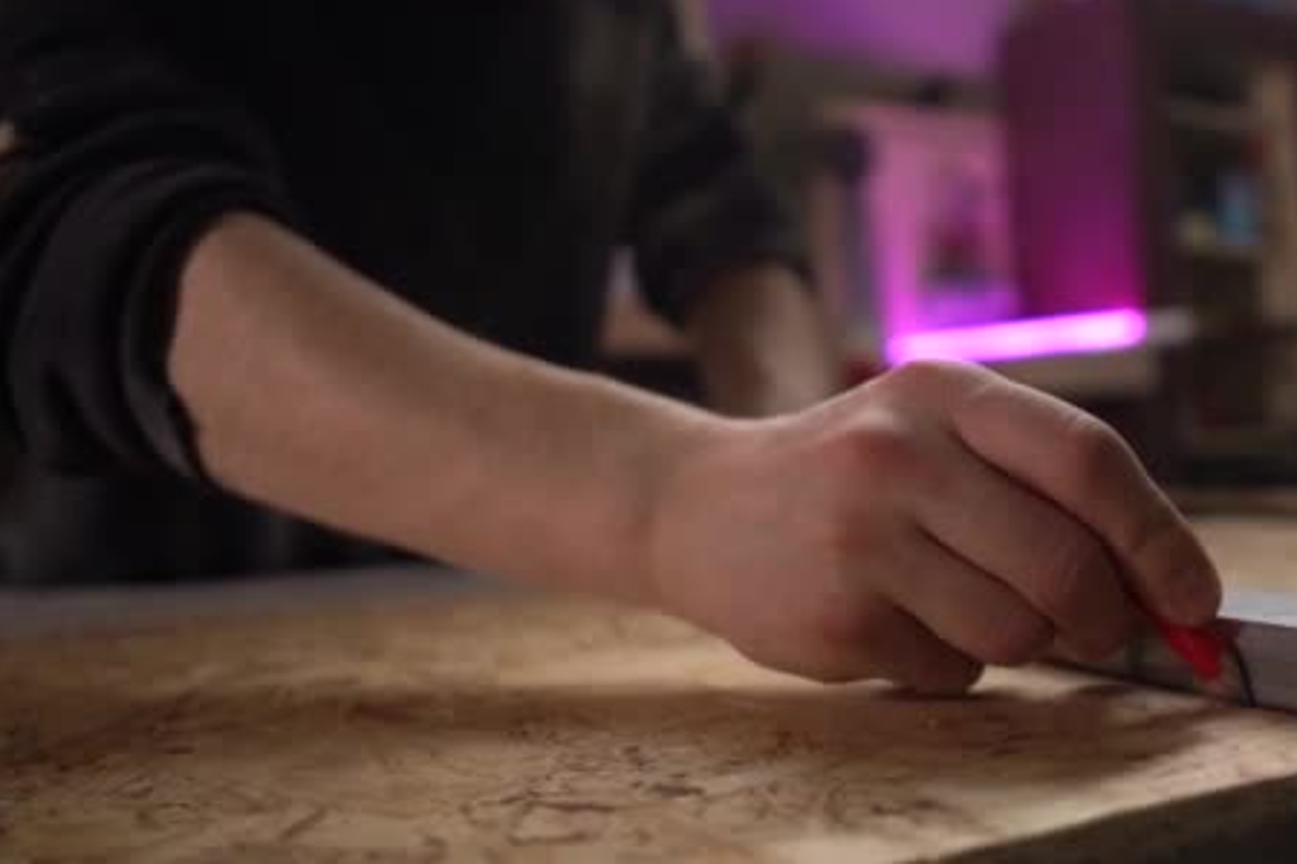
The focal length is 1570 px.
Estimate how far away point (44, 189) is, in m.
0.429
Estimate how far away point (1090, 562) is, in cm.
31.8
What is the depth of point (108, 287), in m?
0.400
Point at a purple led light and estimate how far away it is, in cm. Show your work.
Pixel: (1024, 339)
Edges: (888, 351), (1148, 327)
Apparent span = sqrt((1148 - 888)^2 + (351 - 327)^2) = 261 px
Actual span: about 25.0 cm
Distance = focal length * actual span / apparent span = 1570 * 25.0 / 261 = 150.4 cm
